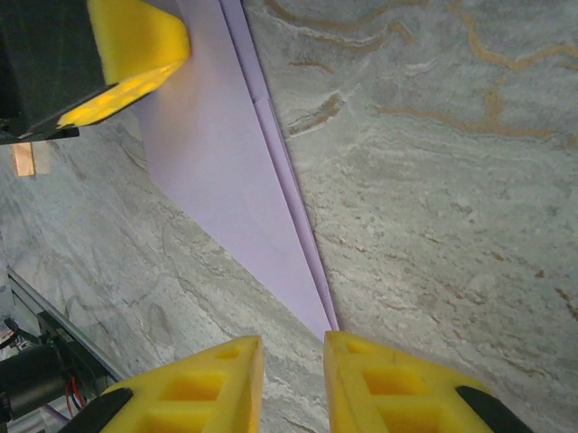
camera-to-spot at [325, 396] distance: 141 mm
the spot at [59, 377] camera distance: 378 mm
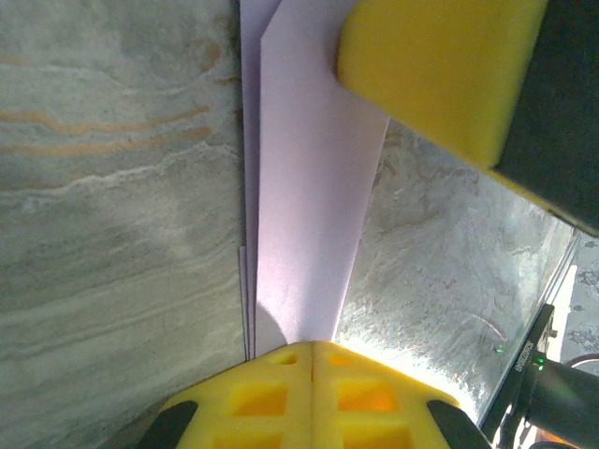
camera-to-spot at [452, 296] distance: 173 mm
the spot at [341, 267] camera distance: 98 mm
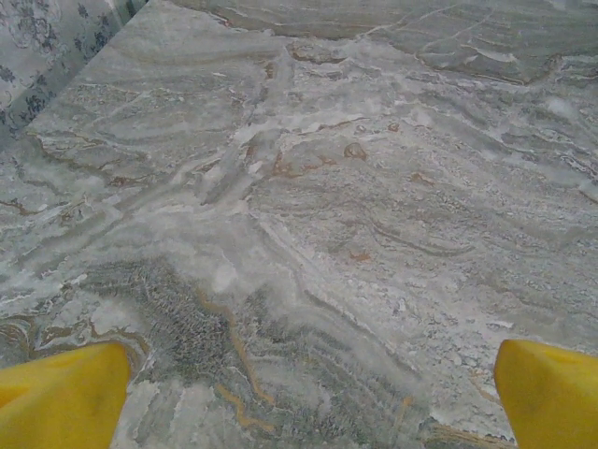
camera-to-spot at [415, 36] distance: 306 mm
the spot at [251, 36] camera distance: 324 mm
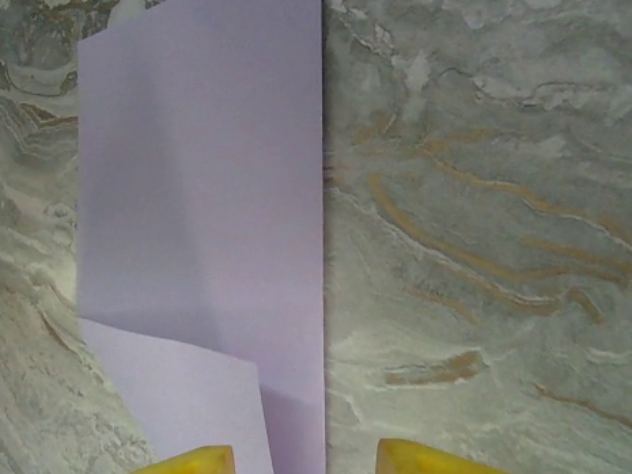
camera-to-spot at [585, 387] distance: 109 mm
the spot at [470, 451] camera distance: 119 mm
